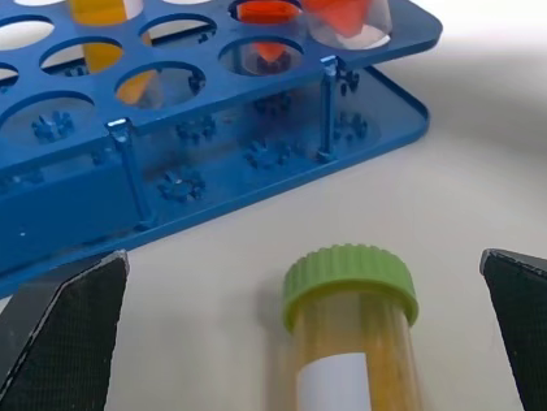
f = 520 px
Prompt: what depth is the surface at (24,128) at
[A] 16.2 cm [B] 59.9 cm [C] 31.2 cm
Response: A

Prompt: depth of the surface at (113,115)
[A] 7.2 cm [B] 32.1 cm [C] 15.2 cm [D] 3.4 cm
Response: C

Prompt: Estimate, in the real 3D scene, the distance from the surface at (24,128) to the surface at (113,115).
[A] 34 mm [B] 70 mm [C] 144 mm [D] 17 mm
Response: A

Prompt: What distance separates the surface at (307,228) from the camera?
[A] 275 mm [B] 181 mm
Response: B

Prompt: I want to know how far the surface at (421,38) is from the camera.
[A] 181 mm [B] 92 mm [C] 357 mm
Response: A

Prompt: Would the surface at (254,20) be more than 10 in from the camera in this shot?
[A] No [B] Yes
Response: A

